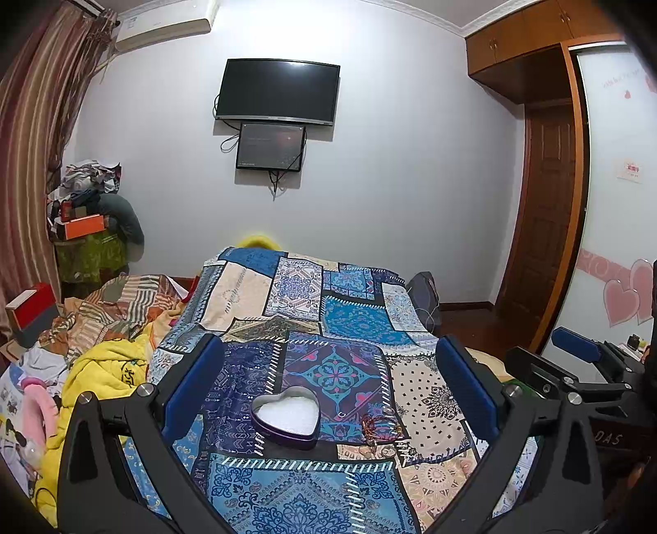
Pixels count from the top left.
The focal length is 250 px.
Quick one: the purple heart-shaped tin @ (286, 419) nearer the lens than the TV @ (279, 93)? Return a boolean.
true
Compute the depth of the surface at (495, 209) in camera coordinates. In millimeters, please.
Approximately 1811 mm.
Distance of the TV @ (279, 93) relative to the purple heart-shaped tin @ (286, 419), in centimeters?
Roughly 159.1 cm.
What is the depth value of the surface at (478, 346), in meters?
Depth: 1.551 m.
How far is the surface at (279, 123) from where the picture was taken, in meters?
Looks like 1.325 m.
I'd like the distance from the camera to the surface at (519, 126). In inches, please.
It's about 63.2 in away.
